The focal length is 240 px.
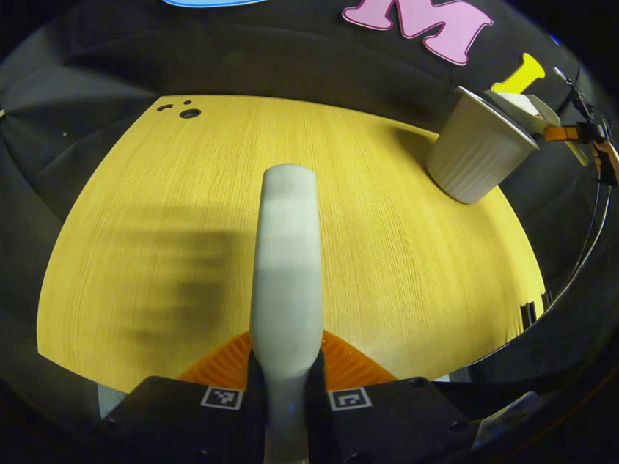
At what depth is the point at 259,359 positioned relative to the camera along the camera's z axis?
99 millimetres

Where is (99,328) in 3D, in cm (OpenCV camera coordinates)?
(-25.1, 14.0, 17.6)

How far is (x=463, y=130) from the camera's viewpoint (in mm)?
341

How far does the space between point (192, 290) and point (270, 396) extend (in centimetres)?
19.7

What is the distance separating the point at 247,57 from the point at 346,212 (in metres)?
0.499

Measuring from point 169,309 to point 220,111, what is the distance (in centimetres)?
51.4

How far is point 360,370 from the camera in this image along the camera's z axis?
0.307ft

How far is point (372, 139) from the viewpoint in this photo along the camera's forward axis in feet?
1.695

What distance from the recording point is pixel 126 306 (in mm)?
207

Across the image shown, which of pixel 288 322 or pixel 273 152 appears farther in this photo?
pixel 273 152

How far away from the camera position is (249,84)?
50.2 cm

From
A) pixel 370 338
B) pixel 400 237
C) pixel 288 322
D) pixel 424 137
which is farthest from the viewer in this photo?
pixel 424 137

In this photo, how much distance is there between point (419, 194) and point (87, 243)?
23.29 inches

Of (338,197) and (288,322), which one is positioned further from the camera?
(338,197)

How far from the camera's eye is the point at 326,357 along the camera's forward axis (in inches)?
4.24

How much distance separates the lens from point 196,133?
16.03 inches

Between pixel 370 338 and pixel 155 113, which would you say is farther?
pixel 155 113

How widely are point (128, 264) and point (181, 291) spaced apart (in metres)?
0.089

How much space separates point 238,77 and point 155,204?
45.9 centimetres

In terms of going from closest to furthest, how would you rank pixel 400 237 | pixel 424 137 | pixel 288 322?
pixel 288 322 → pixel 400 237 → pixel 424 137

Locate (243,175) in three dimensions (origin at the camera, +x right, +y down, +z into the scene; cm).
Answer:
(-10.8, -10.6, 36.3)

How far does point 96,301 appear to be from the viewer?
0.632 feet

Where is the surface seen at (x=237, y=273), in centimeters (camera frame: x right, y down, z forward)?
(-8.7, 5.8, 27.0)
